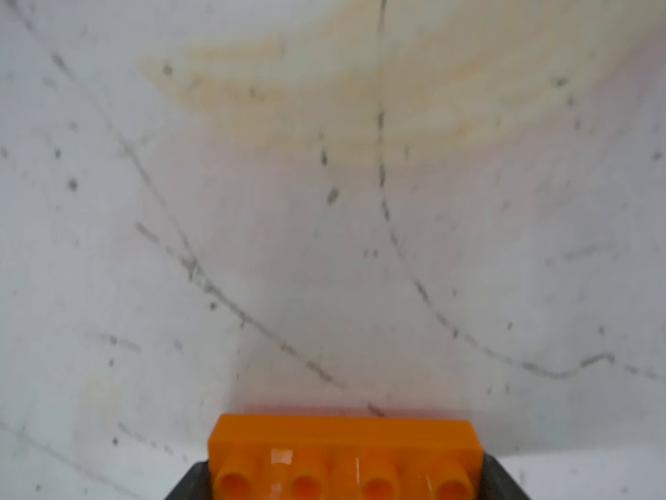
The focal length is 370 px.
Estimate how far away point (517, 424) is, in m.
0.100
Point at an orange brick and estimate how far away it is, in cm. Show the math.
Location: (326, 486)
Endpoints: (213, 490), (475, 497)
Apparent size = sqrt((475 - 213)^2 + (497 - 490)^2) = 262 px
Real size: about 5.9 cm
Distance from the camera = focal length * real size / apparent size = 370 * 5.9 / 262 = 8.3 cm
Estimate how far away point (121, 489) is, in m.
0.110
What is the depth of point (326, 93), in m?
0.081
